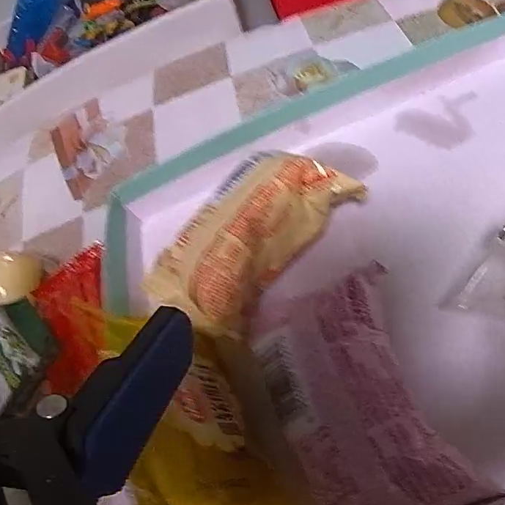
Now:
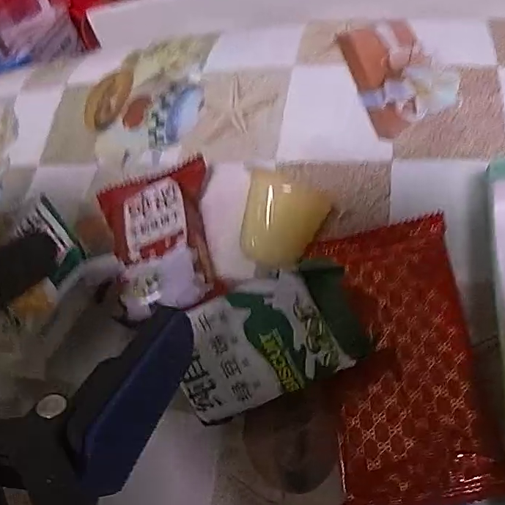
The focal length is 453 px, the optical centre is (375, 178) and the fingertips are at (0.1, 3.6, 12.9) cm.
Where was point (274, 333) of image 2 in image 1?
out of view
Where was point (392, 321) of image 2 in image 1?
[69, 324]
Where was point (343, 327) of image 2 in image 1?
[35, 336]
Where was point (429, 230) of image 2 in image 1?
[91, 256]
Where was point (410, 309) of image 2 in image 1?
[78, 313]
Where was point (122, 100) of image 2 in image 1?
out of view
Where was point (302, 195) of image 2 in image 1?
[20, 259]
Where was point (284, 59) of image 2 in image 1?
[21, 163]
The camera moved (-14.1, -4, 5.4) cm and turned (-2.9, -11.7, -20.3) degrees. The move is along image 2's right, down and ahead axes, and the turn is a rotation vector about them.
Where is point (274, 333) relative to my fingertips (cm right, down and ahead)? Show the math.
Match in image 1: out of view, so can't triangulate
Depth by eye ≈ 14.4 cm
Right of the camera ≈ -3.4 cm
Down from the camera ≈ 5.2 cm
From the fingertips = (right, down, depth) − fingertips = (-3.4, 5.2, 14.4) − (0.1, 3.6, 12.9) = (-3.5, 1.6, 1.5) cm
Between the fingers? no
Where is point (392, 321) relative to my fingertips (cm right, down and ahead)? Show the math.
Match in image 1: (69, 324)
Lens distortion: too large to triangulate
Depth by eye ≈ 16.9 cm
Right of the camera ≈ 0.7 cm
Down from the camera ≈ 5.5 cm
From the fingertips = (right, down, depth) − fingertips = (0.7, 5.5, 16.9) − (0.1, 3.6, 12.9) = (0.6, 1.9, 4.0) cm
Between the fingers? no
